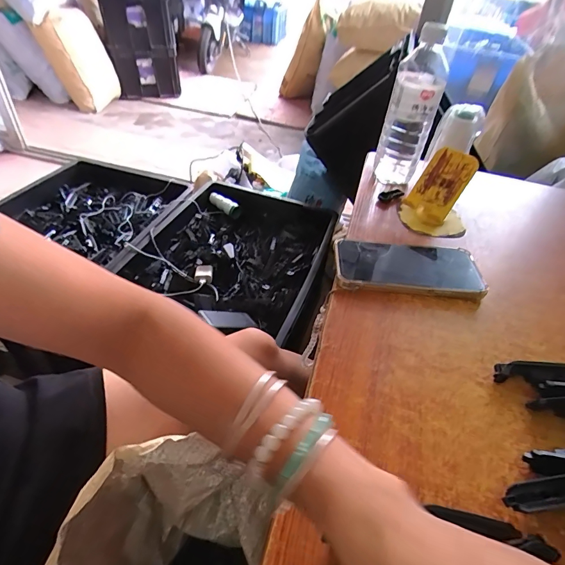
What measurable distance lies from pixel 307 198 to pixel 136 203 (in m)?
0.507

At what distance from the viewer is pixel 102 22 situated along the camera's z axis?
229.3 centimetres

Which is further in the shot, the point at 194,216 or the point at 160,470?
the point at 194,216

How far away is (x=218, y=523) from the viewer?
36.7 cm

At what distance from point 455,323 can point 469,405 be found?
9.8 centimetres

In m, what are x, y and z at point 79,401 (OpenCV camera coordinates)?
(-0.206, 0.121, 0.383)

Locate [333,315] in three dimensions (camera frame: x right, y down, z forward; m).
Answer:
(0.053, 0.034, 0.388)

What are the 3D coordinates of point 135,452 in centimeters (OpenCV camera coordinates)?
(-11.2, 13.0, 28.8)

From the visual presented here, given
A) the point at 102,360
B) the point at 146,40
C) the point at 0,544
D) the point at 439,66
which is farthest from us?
the point at 146,40

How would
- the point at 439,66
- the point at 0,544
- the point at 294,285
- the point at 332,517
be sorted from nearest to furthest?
the point at 332,517 → the point at 0,544 → the point at 439,66 → the point at 294,285

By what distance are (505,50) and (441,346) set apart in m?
1.760

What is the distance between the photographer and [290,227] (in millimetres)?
1048

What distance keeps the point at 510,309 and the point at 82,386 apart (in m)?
0.473

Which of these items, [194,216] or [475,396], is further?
[194,216]

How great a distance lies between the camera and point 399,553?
16.3 cm

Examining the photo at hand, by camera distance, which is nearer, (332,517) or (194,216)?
(332,517)

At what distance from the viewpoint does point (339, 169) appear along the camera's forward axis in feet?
3.146

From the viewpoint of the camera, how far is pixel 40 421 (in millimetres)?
355

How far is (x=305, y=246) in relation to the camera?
1.008 metres

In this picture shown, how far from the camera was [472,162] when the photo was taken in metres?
0.481

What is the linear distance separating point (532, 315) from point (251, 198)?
83.3 cm

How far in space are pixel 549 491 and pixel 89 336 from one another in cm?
33.2

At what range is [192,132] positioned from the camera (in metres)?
2.220
